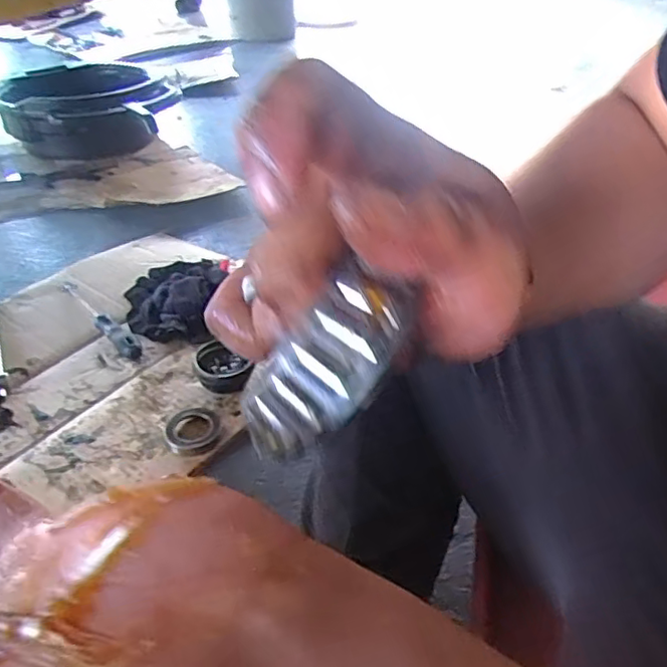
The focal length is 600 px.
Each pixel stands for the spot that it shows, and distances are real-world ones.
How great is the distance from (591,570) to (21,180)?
1.322 meters

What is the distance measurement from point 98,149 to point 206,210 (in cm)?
39.6

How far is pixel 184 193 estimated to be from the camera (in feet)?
3.760

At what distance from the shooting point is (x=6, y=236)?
1.070m

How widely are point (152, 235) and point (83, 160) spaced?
0.429m

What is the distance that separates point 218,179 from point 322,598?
3.890ft

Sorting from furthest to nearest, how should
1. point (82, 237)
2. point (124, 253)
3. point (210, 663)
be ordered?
point (82, 237), point (124, 253), point (210, 663)

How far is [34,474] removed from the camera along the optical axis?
62.7 cm

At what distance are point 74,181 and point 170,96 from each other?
27.8 cm

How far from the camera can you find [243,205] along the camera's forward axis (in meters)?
1.155

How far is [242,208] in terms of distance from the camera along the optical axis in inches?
45.39

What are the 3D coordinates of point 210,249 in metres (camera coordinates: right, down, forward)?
(-0.209, -0.143, 1.029)

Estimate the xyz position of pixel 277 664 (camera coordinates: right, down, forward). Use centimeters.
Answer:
(-0.8, 5.0, 9.1)

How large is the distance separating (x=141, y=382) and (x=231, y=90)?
1.258 m

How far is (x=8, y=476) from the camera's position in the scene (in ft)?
2.072

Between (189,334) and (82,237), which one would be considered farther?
(82,237)

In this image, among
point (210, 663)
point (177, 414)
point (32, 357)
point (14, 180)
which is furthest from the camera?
point (14, 180)

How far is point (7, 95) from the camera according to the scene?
1.364 m

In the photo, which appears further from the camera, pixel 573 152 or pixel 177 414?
pixel 177 414

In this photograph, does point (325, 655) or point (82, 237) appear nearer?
point (325, 655)

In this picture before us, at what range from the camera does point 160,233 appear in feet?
3.482

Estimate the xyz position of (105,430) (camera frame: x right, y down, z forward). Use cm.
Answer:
(-25.7, 10.9, 68.2)

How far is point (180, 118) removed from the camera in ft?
5.245
